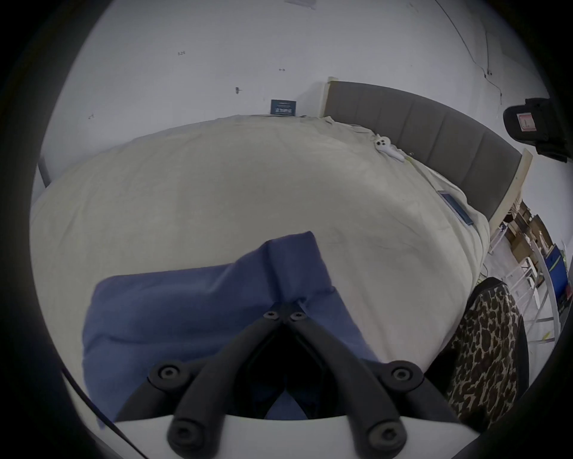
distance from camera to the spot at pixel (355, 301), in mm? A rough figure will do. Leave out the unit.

150

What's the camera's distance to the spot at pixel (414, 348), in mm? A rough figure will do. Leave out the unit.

113

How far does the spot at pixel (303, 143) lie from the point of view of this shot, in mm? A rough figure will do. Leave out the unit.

443

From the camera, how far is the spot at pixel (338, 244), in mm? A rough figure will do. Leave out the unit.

200

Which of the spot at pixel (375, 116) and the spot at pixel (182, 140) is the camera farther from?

spot at pixel (375, 116)

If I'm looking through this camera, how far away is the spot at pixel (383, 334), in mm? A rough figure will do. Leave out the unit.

126

